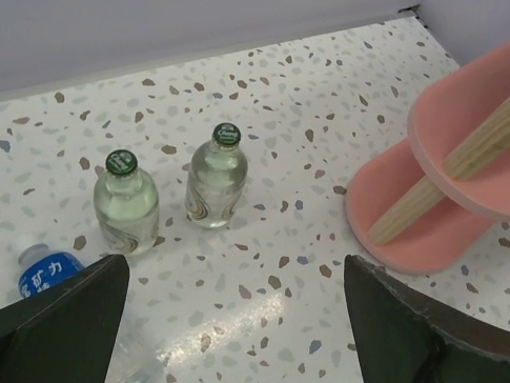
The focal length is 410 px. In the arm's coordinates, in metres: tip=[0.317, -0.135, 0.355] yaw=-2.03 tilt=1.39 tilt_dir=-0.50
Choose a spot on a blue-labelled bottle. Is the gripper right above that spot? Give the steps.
Blue-labelled bottle: at (45, 267)
Going straight down, the gripper lands at: (187, 380)
Offset right in the picture: about -0.150 m
Offset up in the picture: about 0.093 m
Picture right, in the arm's axes = (cos(yaw), sin(yaw)) = (cos(-2.03), sin(-2.03)) = (-0.443, -0.896)
Picture up, in the arm's axes = (-sin(yaw), cos(yaw)) = (0.896, -0.443)
Move = offset right * picture right + offset up * picture up = -0.150 * (-0.443, -0.896) + 0.093 * (0.896, -0.443) = (0.150, 0.093) m
Goal = tip + move = (0.317, -0.135) + (0.150, 0.093) = (0.467, -0.042) m
Length of the move = sqrt(0.150^2 + 0.093^2) = 0.176 m
Lined up (within 0.02 m)? 0.176 >= 0.02, so no
